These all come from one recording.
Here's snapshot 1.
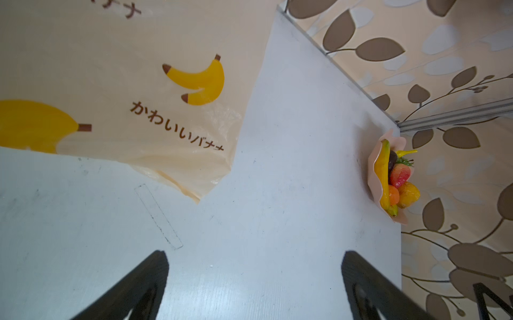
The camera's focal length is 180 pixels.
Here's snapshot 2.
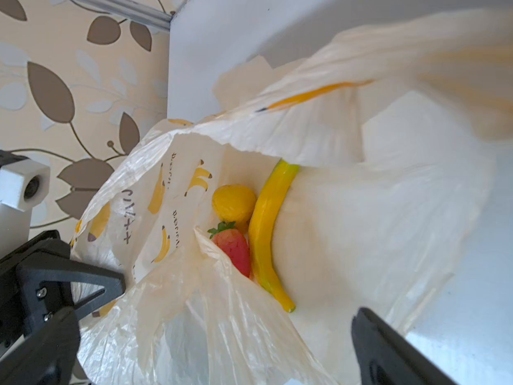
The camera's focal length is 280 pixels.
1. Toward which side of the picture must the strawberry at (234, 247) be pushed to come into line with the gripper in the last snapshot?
left
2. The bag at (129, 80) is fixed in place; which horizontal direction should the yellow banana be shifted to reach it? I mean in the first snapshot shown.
left
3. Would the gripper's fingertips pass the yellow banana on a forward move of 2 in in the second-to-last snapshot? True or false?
false
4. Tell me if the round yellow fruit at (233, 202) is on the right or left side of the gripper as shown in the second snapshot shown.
right
